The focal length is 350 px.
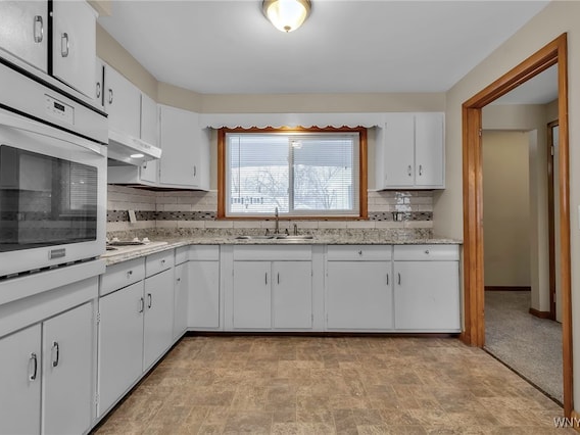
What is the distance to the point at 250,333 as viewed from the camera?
329 cm

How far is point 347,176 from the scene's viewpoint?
3.90 metres

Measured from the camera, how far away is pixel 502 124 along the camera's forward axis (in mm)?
3910

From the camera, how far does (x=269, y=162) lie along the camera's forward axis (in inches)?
153

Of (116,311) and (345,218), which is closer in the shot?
(116,311)

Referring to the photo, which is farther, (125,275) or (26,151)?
(125,275)

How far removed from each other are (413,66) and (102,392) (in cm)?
321

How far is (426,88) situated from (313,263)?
6.71 ft

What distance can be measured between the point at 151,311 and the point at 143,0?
6.49 ft

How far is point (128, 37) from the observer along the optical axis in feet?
8.29

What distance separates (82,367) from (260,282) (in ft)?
5.78

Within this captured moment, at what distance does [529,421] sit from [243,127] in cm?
323

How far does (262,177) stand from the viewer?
3.89 metres

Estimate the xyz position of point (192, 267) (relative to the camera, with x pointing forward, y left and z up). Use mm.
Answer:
(3247, 897, -455)

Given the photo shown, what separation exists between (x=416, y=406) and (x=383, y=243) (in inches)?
56.2

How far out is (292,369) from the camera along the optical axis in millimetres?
2571

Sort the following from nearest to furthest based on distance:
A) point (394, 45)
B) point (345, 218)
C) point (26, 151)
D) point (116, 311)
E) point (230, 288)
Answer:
point (26, 151)
point (116, 311)
point (394, 45)
point (230, 288)
point (345, 218)

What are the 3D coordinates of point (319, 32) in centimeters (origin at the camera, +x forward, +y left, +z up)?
(244, -20, 128)

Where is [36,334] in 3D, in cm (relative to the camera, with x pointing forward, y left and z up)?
(133, 96, -44)

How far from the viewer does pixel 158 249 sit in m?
2.50

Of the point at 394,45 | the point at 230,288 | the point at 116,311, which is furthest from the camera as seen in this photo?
the point at 230,288

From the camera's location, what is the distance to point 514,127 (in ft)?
12.8
